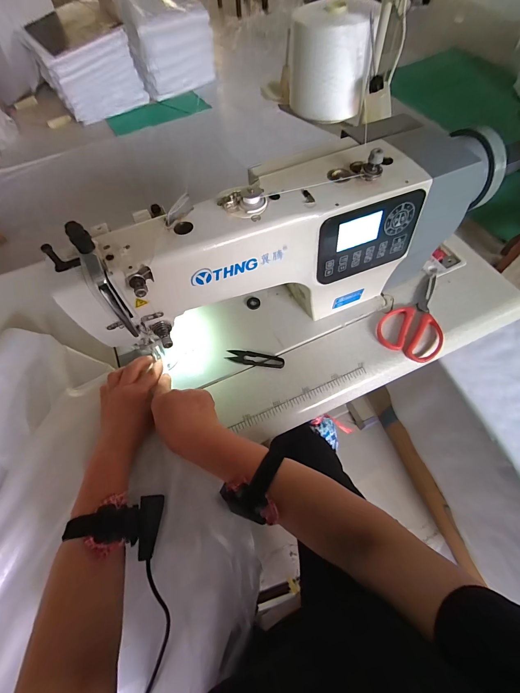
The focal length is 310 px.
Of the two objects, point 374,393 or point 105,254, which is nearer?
point 105,254

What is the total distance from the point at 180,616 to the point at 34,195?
258.3 centimetres

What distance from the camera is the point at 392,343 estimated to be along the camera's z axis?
1.686ft

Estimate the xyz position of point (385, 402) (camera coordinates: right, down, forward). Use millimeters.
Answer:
(461, 206, 1131)

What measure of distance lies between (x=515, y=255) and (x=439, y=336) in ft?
4.207

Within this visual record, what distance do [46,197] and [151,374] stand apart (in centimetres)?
230.7

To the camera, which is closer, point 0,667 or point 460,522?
point 0,667

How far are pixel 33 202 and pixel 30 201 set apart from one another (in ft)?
0.049

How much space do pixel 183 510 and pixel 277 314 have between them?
1.132 ft

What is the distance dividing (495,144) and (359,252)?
24.4cm

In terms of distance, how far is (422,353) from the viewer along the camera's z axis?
514 millimetres

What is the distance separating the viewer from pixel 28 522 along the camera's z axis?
398 millimetres

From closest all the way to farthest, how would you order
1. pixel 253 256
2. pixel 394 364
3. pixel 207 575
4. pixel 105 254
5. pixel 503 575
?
pixel 105 254, pixel 253 256, pixel 207 575, pixel 394 364, pixel 503 575

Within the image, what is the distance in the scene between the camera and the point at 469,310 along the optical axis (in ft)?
1.852

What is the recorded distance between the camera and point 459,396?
0.727m

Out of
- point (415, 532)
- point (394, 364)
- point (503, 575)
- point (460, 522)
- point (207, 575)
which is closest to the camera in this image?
point (207, 575)

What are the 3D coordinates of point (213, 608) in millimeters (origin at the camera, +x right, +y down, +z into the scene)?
(-61, 348, 408)

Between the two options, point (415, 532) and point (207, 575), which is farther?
point (415, 532)

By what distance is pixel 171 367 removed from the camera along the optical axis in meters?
0.517

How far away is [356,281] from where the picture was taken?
1.685 ft

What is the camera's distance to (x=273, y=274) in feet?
1.313

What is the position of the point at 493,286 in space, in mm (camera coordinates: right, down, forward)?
(425, -109, 559)

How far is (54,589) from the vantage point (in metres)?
0.310
